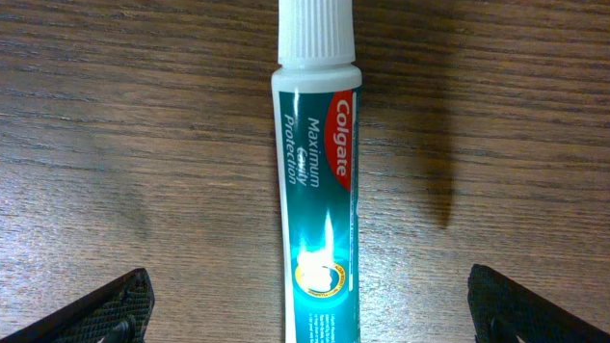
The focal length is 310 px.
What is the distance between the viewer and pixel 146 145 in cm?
9.7

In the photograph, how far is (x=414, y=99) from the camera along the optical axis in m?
0.093

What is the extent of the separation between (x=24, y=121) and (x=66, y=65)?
2.3 centimetres

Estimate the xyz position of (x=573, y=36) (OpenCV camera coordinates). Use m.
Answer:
(0.076, -0.038, 0.089)

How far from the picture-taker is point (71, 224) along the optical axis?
0.345 feet

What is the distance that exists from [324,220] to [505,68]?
0.069 metres

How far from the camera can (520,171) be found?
10.4 cm

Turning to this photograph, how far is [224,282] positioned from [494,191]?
10.1 cm

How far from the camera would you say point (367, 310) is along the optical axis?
0.123m

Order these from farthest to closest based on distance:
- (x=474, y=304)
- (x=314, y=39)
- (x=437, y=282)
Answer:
1. (x=437, y=282)
2. (x=474, y=304)
3. (x=314, y=39)

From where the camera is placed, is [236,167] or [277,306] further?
[277,306]

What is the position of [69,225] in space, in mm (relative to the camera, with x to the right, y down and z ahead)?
(-81, 19, 105)

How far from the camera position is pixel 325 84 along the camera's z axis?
7.0 centimetres

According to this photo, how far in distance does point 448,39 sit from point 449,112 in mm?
21

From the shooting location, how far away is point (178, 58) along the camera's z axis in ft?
0.288

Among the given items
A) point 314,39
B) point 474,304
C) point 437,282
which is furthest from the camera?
point 437,282

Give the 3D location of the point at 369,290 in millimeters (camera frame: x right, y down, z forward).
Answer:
(25, 45, 119)

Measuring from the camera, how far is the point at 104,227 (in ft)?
0.348

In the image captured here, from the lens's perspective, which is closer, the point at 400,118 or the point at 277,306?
the point at 400,118

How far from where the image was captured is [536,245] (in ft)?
0.374

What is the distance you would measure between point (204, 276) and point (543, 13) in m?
0.135

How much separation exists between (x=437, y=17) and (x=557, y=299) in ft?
0.390
